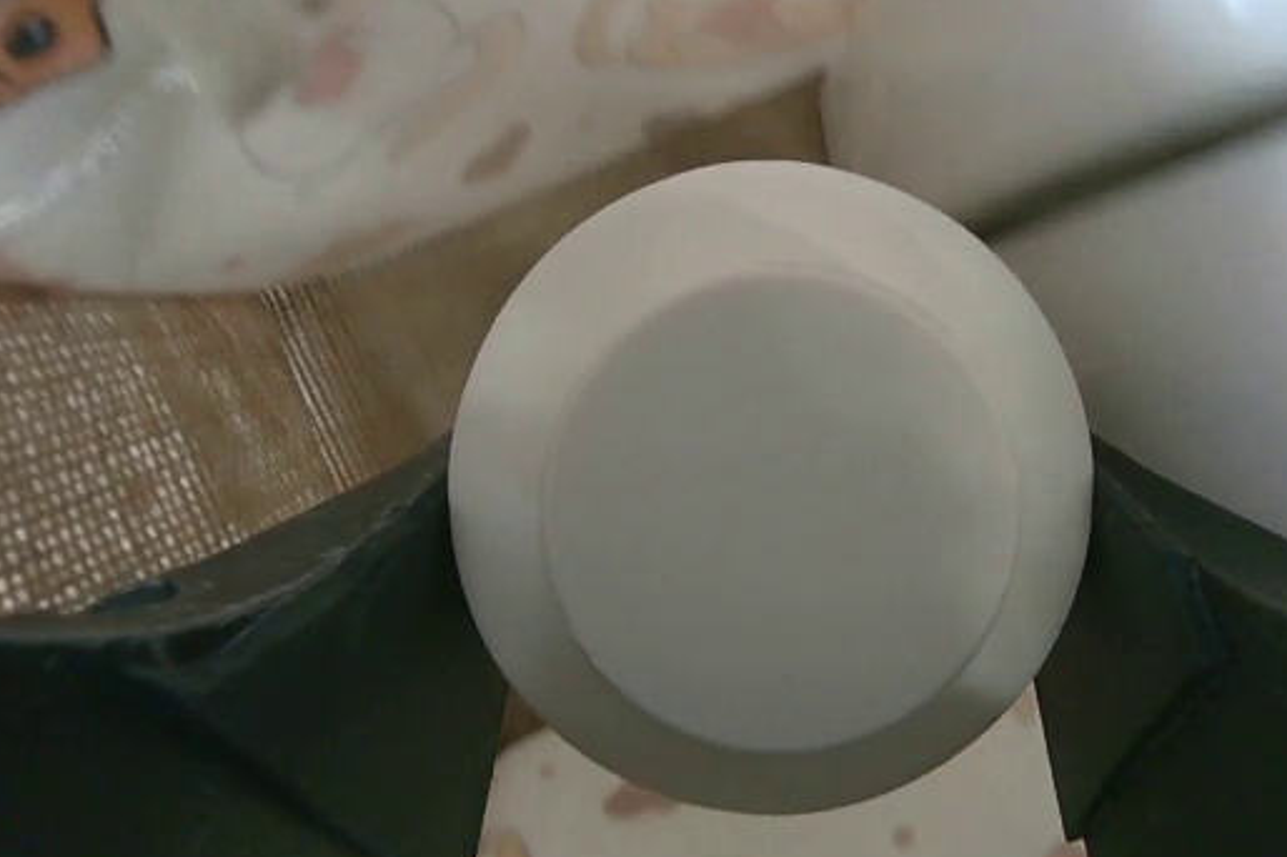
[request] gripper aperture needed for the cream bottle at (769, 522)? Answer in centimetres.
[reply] about 6 centimeters
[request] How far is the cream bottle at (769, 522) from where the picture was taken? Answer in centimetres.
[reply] about 9 centimeters
